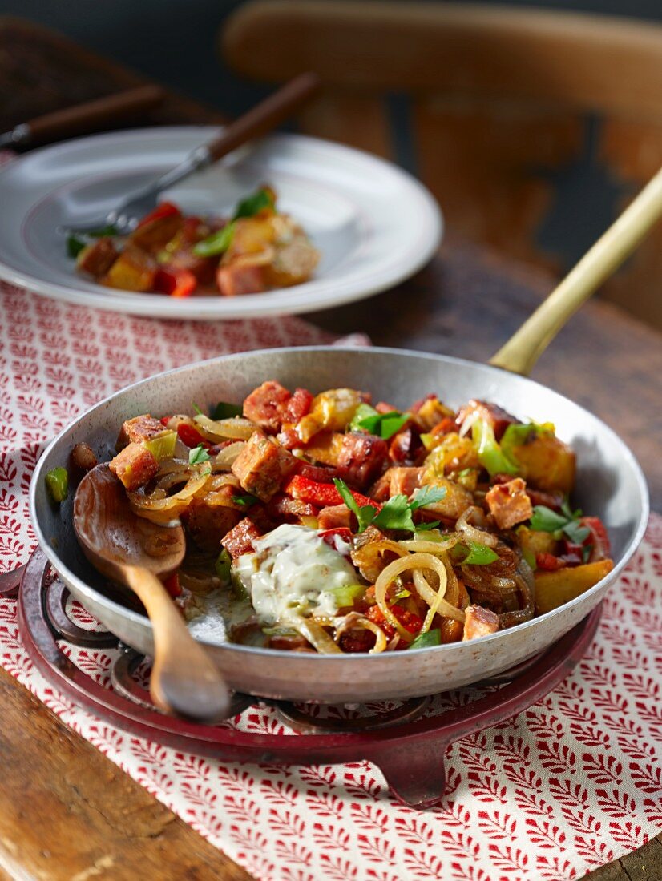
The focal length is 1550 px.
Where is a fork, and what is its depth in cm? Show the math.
Pixel: (211, 153)
Opposite edges: (66, 231), (318, 78)
Span in pixels = √((318 − 66)² + (231 − 78)²) = 295 px
Real span ≈ 18.3 cm
Distance from the camera = focal length × real span ÷ span in pixels = 1550 × 18.3 ÷ 295 = 96.2 cm
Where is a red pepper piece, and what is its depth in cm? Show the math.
Pixel: (322, 493)
Opposite edges: (284, 486), (381, 505)
Span in pixels = √((381 − 284)² + (505 − 486)²) = 99 px
Real span ≈ 3.9 cm
Distance from the camera = focal length × real span ÷ span in pixels = 1550 × 3.9 ÷ 99 = 61.1 cm
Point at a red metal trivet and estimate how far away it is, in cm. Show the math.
Pixel: (362, 740)
Opposite edges: (36, 665), (543, 696)
Span in pixels = √((543 − 36)² + (696 − 665)²) = 508 px
Real span ≈ 18.2 cm
Distance from the camera = focal length × real span ÷ span in pixels = 1550 × 18.2 ÷ 508 = 55.5 cm
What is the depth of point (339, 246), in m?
0.911
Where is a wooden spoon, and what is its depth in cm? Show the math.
Pixel: (140, 573)
Opposite edges: (90, 470), (211, 721)
Span in pixels = √((211 − 90)² + (721 − 470)²) = 279 px
Real span ≈ 10.1 cm
Distance from the camera = focal length × real span ÷ span in pixels = 1550 × 10.1 ÷ 279 = 56.1 cm
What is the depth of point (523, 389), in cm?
69.4
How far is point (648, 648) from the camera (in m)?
0.652
